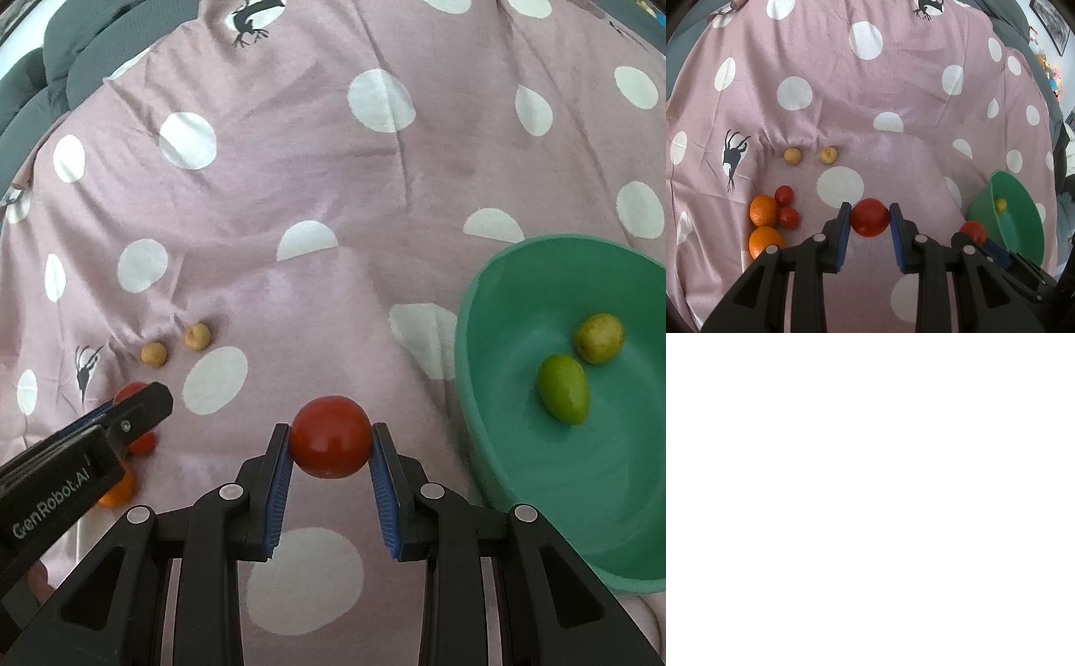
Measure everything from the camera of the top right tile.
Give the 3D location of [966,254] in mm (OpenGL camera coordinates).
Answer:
(48, -44, -60)

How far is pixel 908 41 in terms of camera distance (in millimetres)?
220

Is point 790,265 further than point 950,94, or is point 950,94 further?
point 950,94

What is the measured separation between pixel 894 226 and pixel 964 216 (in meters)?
0.209

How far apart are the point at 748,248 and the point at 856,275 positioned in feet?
0.419

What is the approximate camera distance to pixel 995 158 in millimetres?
362

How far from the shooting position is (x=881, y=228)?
0.358 ft

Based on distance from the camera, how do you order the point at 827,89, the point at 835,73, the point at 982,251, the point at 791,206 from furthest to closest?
the point at 827,89
the point at 835,73
the point at 791,206
the point at 982,251

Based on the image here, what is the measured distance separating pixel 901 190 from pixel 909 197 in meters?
0.018

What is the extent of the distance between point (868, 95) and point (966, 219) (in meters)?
0.291

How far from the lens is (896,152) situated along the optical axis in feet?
0.909

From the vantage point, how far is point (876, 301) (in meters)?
0.136

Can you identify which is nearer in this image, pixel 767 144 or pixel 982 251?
pixel 982 251

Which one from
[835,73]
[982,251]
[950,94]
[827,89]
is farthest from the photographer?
[950,94]

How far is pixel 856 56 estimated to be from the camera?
0.233 meters

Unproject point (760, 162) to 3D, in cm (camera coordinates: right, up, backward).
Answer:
(-16.1, 0.7, -19.8)

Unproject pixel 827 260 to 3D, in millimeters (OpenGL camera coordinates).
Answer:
(-21, -46, -67)

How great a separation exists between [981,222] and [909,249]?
0.173 meters

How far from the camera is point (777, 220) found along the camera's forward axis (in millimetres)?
156

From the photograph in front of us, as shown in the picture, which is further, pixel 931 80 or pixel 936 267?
pixel 931 80

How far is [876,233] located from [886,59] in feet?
0.901

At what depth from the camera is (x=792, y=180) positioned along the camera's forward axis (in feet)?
0.713

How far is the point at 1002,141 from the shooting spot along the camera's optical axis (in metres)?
0.358
